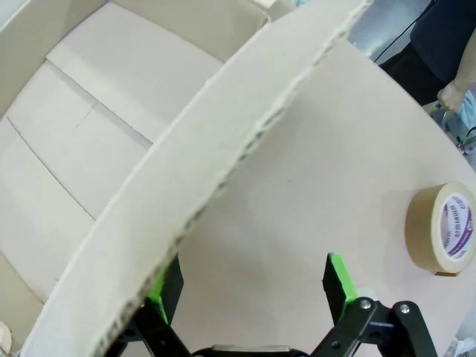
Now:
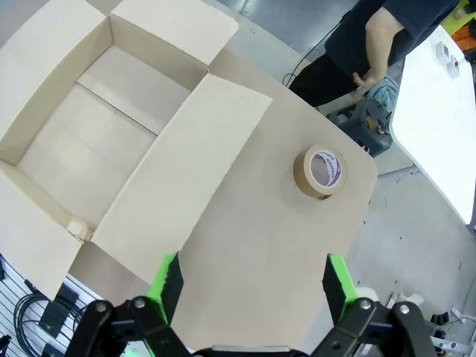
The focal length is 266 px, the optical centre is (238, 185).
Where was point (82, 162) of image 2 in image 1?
[35, 193]
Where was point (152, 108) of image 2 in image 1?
[158, 100]
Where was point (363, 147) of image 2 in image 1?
hidden
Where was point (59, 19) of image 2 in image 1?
out of view
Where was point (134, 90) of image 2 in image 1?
[131, 67]
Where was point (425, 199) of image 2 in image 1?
out of view
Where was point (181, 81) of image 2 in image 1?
[216, 51]
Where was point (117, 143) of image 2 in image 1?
[92, 164]
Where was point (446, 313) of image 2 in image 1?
out of view
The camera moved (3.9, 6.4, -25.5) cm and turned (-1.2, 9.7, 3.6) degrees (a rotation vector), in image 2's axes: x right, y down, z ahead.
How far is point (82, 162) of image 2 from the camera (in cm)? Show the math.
Same point in image 1: (35, 193)
Lens distortion: too large to triangulate
Estimated depth ≈ 45.0 cm
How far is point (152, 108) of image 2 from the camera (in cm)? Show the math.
Same point in image 1: (158, 100)
Lens distortion: too large to triangulate
Estimated depth ≈ 50.4 cm
